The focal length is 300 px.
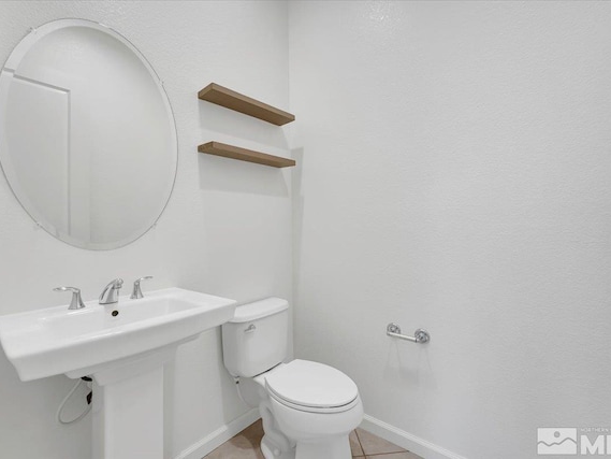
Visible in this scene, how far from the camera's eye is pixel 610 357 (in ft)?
3.67

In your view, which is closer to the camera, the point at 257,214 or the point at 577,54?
the point at 577,54

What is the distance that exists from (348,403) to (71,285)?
1.15 m

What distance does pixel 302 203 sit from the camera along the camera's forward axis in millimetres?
2008

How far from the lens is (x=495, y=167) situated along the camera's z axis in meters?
1.33

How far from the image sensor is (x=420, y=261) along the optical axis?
5.02ft

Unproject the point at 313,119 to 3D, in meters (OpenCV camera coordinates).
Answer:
(0.05, -0.70, 1.94)

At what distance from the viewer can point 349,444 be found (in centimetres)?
152

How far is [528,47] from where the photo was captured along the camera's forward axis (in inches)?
48.9

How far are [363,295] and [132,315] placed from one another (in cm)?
114

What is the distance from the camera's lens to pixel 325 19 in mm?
1868

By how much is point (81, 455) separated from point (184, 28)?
6.18 feet

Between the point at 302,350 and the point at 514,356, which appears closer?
the point at 514,356

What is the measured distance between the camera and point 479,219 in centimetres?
137

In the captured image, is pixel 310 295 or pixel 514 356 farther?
pixel 310 295

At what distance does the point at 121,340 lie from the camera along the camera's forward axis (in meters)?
0.86

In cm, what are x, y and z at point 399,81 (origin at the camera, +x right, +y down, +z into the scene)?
(49, -77, 158)

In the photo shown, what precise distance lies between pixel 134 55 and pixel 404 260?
62.0 inches

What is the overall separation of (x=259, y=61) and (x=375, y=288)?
151 cm

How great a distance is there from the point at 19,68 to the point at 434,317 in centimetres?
194

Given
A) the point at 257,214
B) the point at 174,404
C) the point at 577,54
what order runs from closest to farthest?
the point at 577,54 → the point at 174,404 → the point at 257,214

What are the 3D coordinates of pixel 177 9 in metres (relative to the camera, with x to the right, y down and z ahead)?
(-0.61, -1.06, 1.46)

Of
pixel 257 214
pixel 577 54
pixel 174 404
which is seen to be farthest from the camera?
pixel 257 214
